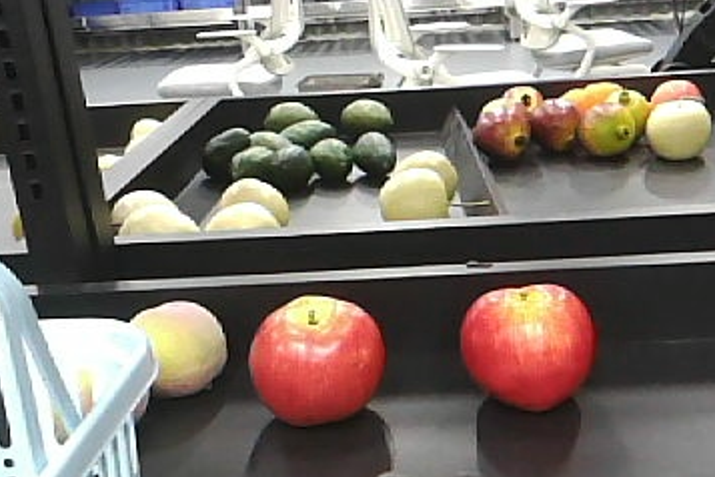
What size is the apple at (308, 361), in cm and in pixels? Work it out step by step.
Physical size ≈ 9.7 cm
Edges: (251, 376), (383, 342)
Apparent size = sqrt((383 - 251)^2 + (376 - 342)^2) = 136 px
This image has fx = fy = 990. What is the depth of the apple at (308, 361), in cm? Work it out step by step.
Distance from the camera = focal length * physical size / apparent size = 990 * 9.7 / 136 = 70.6 cm
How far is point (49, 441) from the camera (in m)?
0.418
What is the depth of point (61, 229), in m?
0.834
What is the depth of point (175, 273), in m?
0.922
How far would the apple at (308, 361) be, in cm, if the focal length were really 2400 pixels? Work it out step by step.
Distance from the camera = focal length * physical size / apparent size = 2400 * 9.7 / 136 = 171.2 cm
